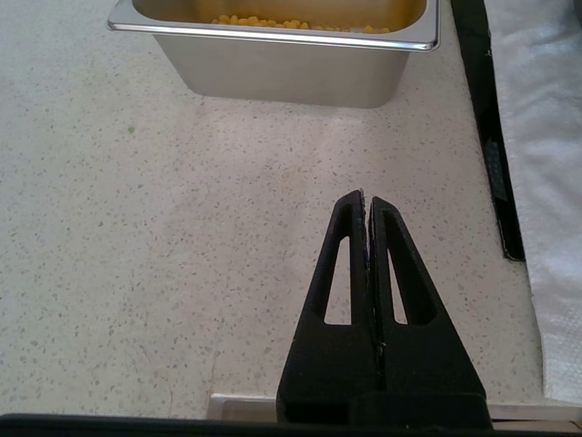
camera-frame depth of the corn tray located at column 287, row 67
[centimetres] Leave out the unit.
31.8
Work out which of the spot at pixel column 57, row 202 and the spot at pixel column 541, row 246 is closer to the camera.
spot at pixel column 541, row 246
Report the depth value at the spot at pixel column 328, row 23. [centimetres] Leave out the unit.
41.1
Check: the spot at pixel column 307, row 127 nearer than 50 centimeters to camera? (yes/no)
Yes
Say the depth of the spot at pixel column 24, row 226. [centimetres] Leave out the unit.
33.3
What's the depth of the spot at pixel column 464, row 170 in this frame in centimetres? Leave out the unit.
31.4
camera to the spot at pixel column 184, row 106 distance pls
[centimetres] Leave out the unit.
37.9
